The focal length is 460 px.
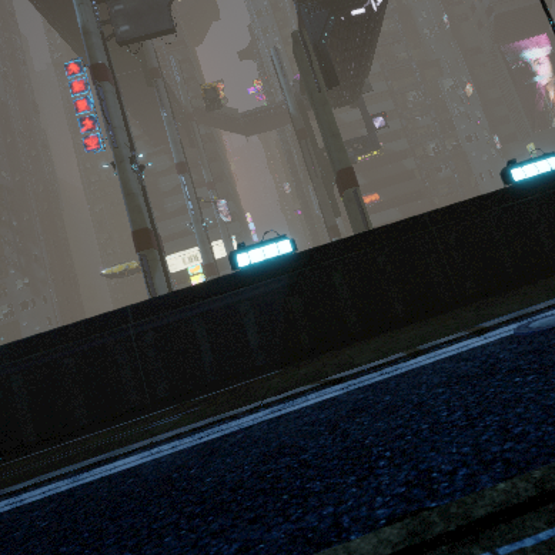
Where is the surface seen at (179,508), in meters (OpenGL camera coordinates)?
(-0.54, -1.31, -2.87)

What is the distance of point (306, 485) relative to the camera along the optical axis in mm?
2466

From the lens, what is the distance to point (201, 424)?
17.9 ft

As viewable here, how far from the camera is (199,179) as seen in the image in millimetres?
64488

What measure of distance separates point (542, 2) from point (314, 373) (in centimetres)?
859

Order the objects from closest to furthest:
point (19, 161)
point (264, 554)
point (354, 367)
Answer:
point (264, 554), point (354, 367), point (19, 161)

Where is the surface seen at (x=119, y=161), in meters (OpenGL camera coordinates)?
(-7.68, 5.81, -23.11)

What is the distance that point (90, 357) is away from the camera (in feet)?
29.2

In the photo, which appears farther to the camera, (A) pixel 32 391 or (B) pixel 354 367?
(A) pixel 32 391

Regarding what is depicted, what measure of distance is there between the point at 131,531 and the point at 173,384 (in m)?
6.09

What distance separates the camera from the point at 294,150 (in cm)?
6696

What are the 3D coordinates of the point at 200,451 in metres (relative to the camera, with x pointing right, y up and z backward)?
(-0.63, -1.46, -4.18)

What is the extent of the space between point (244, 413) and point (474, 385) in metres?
2.95

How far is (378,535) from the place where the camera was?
1713 millimetres

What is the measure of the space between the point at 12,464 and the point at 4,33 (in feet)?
297

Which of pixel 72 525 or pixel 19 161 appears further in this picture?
pixel 19 161

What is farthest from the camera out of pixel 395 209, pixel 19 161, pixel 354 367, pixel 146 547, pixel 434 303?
pixel 19 161

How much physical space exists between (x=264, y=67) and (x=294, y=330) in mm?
65378

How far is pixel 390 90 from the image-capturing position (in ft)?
206

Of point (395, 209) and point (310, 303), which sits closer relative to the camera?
point (310, 303)

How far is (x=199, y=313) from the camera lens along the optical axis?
28.9ft

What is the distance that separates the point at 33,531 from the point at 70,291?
75.0m

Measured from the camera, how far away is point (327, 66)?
23.6 m
